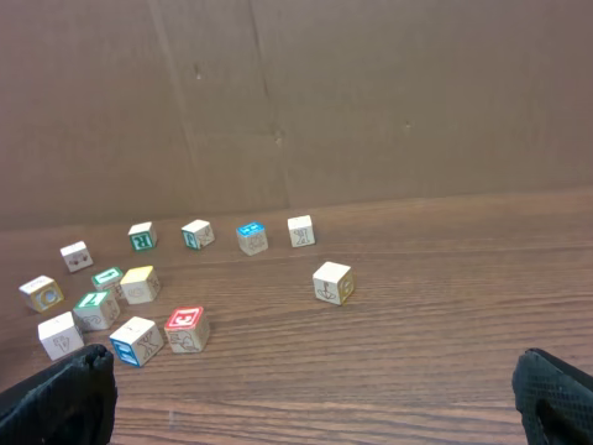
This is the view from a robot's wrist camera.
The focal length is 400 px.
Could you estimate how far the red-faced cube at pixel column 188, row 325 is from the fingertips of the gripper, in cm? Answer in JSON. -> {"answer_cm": 30.4}
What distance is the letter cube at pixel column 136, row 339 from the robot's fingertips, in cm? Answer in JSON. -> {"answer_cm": 32.3}
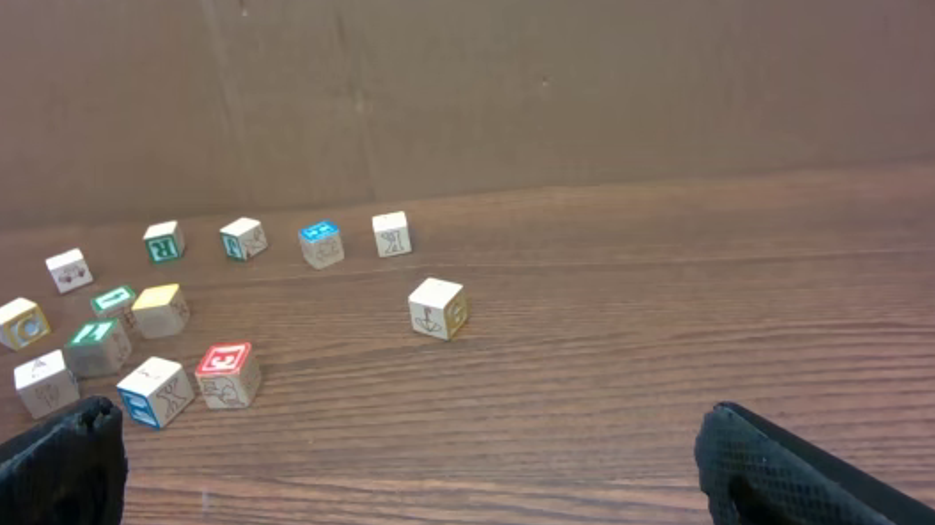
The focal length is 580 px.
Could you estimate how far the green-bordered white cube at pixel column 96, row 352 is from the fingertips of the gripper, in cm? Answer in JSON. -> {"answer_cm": 40.7}
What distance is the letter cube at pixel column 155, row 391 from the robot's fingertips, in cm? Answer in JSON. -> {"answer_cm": 32.2}
